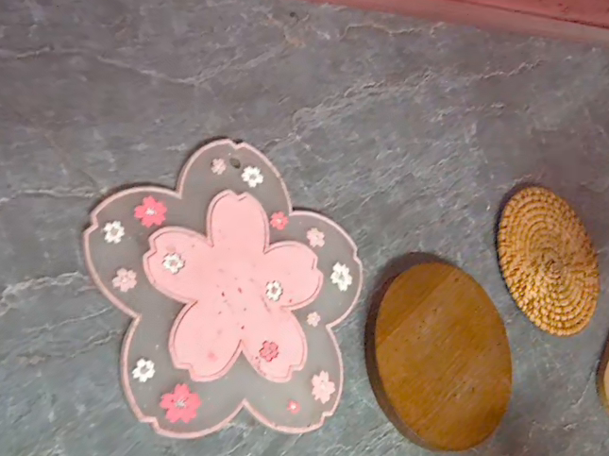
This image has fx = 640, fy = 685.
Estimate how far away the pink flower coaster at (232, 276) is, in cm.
32.1
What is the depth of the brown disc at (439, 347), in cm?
36.7
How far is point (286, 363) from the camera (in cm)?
34.2
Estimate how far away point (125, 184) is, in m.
0.322
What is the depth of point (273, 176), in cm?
36.8
